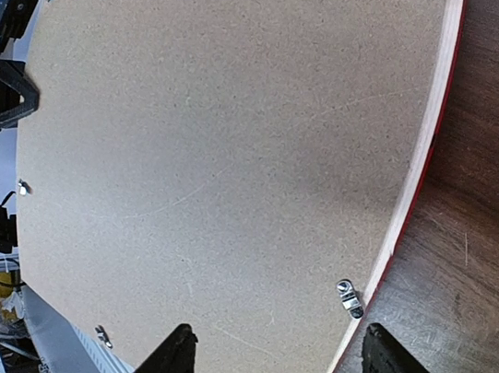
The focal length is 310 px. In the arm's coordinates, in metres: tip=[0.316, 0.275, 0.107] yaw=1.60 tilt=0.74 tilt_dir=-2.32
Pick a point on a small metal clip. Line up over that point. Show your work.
Small metal clip: at (346, 290)
Spot straight below the gripper: (353, 288)
Offset right in the image ≈ -0.004 m
Offset up in the image ≈ -0.001 m
Image right, in the arm's axes = (cos(yaw), sin(yaw)) = (cos(1.60), sin(1.60)) = (-0.029, 1.000)
Image up, in the arm's axes = (-sin(yaw), cos(yaw)) = (-1.000, -0.029)
Move = offset right · image right + offset up · image up = -0.004 · (-0.029, 1.000) + (-0.001) · (-1.000, -0.029) = (0.001, -0.004) m
New position = tip + move = (0.316, 0.275) + (0.001, -0.004) = (0.317, 0.271) m
Length of the move = √(0.001² + (-0.004)²) = 0.004 m
Lined up before moving (within 0.02 m)? 0.004 < 0.02, so yes
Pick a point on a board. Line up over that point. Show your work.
Board: at (223, 149)
Spot straight below the gripper: (353, 288)
Offset right in the image ≈ -0.059 m
Offset up in the image ≈ 0.075 m
Image right, in the arm's axes = (cos(yaw), sin(yaw)) = (cos(1.60), sin(1.60)) = (-0.029, 1.000)
Image up, in the arm's axes = (-sin(yaw), cos(yaw)) = (-1.000, -0.029)
Move = offset right · image right + offset up · image up = -0.059 · (-0.029, 1.000) + 0.075 · (-1.000, -0.029) = (-0.073, -0.061) m
New position = tip + move = (0.316, 0.275) + (-0.073, -0.061) = (0.243, 0.214) m
Length of the move = √((-0.073)² + (-0.061)²) = 0.095 m
Lined up before moving (within 0.02 m)? 0.095 ≥ 0.02, so no
